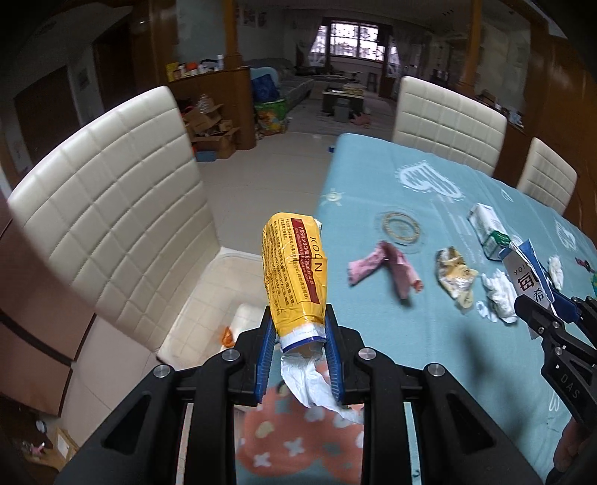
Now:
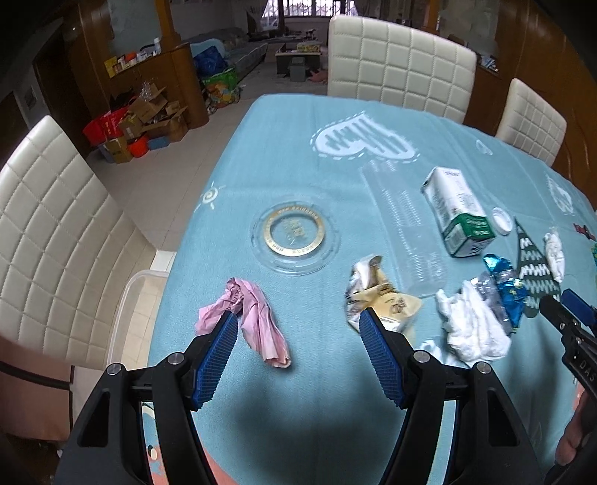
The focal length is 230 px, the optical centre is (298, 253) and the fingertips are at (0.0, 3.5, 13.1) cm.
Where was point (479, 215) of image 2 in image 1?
[504, 234]
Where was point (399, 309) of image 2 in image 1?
[467, 272]
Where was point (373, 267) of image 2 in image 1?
[451, 249]
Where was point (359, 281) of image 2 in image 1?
[446, 255]
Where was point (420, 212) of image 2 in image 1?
[469, 229]
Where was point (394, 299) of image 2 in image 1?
[464, 267]
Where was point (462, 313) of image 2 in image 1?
[498, 283]
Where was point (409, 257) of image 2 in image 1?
[467, 250]
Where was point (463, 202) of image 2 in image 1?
[495, 224]
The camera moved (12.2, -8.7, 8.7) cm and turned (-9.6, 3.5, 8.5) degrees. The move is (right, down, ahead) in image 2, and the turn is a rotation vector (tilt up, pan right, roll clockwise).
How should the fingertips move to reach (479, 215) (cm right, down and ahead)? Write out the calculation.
Match in image 1: (504, 234)
Lens distortion: too large to triangulate
Estimated depth ≈ 18.3 cm
Right of the camera ≈ 19.0 cm
Down from the camera ≈ -4.0 cm
From the fingertips = (right, down, depth) - fingertips = (19.0, -4.0, 18.3) - (0.0, 3.5, 13.1) = (19.0, -7.5, 5.2) cm
Between the fingers? no
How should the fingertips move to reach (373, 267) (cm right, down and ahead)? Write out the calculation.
Match in image 1: (451, 249)
Lens distortion: too large to triangulate
Estimated depth ≈ 17.1 cm
Right of the camera ≈ 5.8 cm
Down from the camera ≈ 1.1 cm
From the fingertips = (right, down, depth) - fingertips = (5.8, 1.1, 17.1) - (0.0, 3.5, 13.1) = (5.8, -2.4, 4.0) cm
Between the fingers? no
